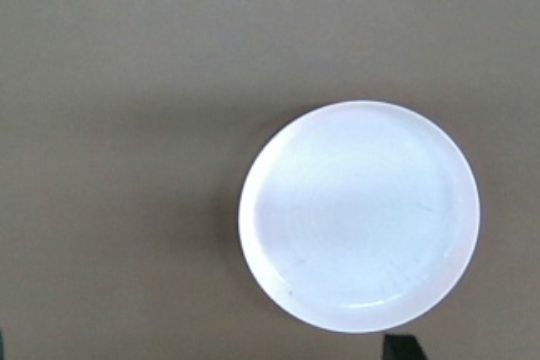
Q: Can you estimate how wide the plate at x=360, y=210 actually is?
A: I'd put it at 18.5 cm.
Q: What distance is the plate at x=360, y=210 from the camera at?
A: 51.4 cm from the camera.
